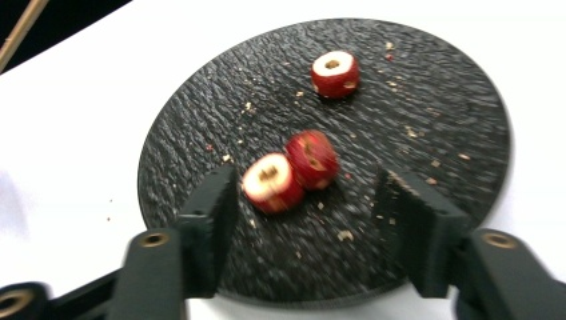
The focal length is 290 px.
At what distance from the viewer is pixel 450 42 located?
0.21 m

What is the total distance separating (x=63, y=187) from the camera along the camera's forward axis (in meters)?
0.22

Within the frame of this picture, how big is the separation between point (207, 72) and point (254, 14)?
0.13 meters

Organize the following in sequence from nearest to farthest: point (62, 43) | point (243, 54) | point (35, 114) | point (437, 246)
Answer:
point (437, 246), point (243, 54), point (35, 114), point (62, 43)

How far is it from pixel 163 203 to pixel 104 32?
0.34 metres

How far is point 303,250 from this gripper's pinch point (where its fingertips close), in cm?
3.9

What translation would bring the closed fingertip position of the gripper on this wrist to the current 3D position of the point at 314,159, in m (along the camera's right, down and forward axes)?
(0.006, -0.007, 0.023)

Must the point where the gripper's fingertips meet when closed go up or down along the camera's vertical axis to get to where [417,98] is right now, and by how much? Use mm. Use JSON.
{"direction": "up", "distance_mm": 43}

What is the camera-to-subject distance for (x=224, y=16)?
324 mm

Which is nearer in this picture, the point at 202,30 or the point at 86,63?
the point at 202,30

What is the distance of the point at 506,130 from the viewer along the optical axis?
13.4 centimetres

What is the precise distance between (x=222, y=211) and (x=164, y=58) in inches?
10.83

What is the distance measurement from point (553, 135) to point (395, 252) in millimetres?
132

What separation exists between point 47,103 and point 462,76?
381 millimetres

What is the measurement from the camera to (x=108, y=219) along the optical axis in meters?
0.19

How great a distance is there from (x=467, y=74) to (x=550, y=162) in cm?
6.1

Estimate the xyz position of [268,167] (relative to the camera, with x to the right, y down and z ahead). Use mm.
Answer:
(-7, 4, 150)

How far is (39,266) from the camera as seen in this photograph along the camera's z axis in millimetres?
182

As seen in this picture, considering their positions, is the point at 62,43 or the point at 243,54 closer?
the point at 243,54

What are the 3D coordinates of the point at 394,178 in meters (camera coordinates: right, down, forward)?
(0.034, 0.005, 0.087)

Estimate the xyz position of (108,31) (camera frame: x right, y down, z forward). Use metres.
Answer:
(-0.230, -0.170, 0.381)

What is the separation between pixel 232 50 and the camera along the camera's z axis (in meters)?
0.23

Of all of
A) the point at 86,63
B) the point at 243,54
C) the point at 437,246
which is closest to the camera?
the point at 437,246

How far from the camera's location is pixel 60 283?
17.1cm

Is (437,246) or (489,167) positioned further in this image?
(489,167)

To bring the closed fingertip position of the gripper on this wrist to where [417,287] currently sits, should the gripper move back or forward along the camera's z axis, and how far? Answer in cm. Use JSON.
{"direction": "back", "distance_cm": 3.7}

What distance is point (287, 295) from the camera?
115mm
